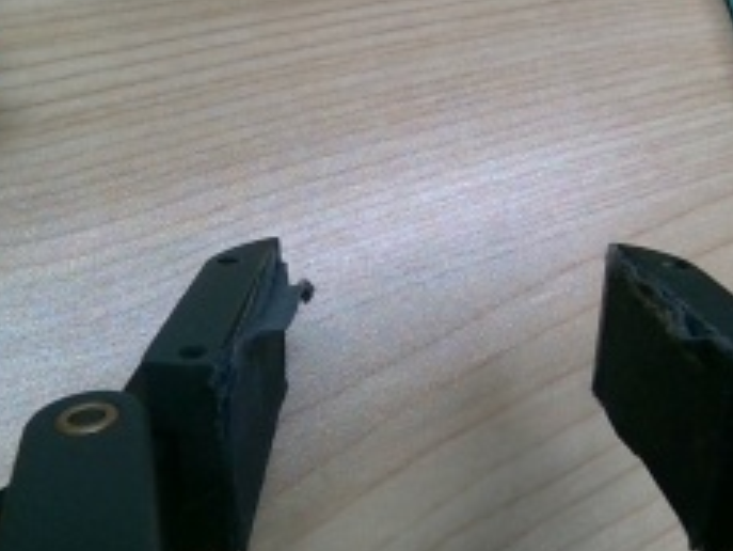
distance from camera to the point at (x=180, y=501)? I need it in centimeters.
That's 7.0 cm.
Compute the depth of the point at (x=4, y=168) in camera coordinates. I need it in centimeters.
11.0 cm from the camera.
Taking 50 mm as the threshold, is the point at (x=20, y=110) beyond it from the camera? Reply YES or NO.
YES
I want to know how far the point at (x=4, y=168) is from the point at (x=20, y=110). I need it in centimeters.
About 1.1 cm apart.
